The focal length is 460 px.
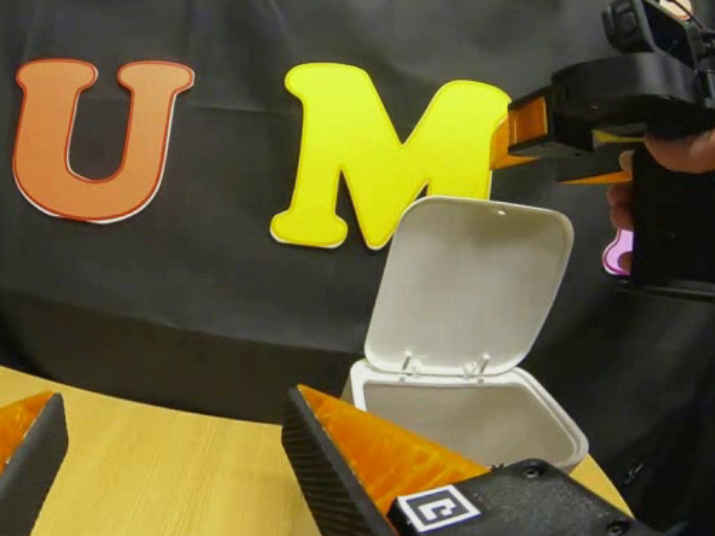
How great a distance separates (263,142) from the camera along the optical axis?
2.083 ft

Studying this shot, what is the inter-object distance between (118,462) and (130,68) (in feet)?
2.228

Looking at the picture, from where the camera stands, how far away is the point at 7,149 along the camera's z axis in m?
0.550

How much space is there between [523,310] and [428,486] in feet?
1.239

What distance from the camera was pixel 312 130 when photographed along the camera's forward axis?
0.638 m

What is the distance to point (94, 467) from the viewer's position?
501 mm

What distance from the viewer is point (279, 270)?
674 millimetres

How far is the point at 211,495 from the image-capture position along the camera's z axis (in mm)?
547

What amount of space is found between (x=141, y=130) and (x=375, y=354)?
49.5 centimetres

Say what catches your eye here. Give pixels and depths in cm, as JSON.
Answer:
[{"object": "table", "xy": [147, 531], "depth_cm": 43.8}]

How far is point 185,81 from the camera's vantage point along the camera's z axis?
0.592 m

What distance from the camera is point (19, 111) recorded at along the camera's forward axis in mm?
537

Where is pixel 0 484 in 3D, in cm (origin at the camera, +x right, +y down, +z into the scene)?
(-7.2, 6.1, 6.9)

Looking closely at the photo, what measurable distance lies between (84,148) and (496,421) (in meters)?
0.710

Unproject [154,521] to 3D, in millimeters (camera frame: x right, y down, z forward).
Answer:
(-214, 378, 459)

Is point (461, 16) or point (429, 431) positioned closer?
point (429, 431)
